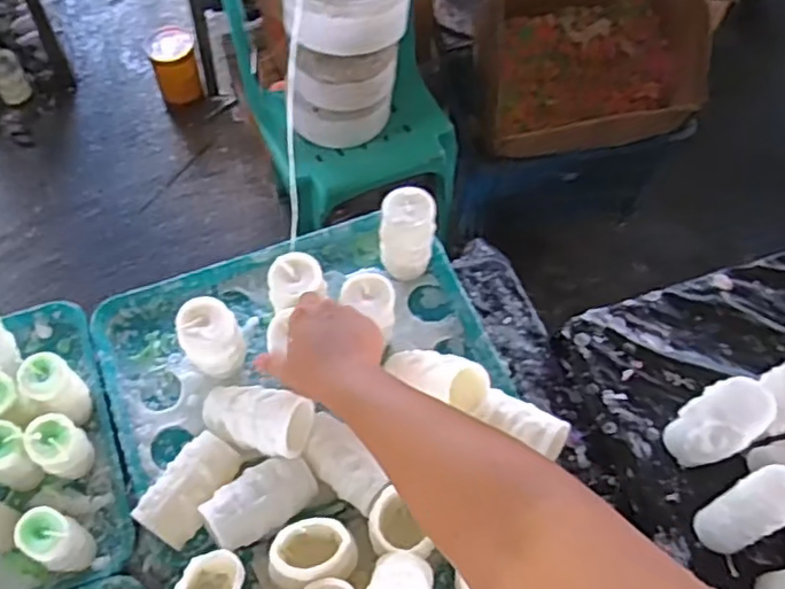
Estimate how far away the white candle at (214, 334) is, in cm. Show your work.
Edges: (213, 297), (213, 383)
True size ~ 9.7 cm
Apparent size = 383 - 297 = 86 px
Focal length ~ 680 px
Depth = focal length * true size / apparent size = 680 * 9.7 / 86 = 76.7 cm
